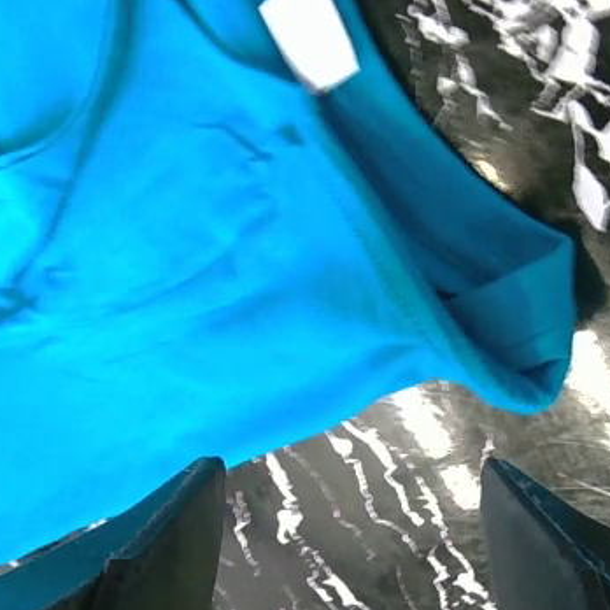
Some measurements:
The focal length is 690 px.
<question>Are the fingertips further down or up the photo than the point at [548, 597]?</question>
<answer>up</answer>
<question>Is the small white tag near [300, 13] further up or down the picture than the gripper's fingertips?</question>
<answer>up</answer>
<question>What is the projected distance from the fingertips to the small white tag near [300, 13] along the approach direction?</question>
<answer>approximately 10.1 centimetres</answer>
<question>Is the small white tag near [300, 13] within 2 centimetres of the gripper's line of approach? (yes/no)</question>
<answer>no</answer>
